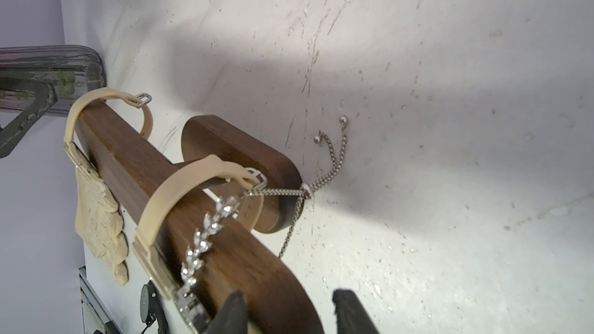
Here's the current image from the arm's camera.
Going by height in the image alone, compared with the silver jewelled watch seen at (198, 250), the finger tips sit lower.
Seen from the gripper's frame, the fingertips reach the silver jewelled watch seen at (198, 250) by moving 0.034 meters to the left, 0.003 meters up and 0.019 meters forward.
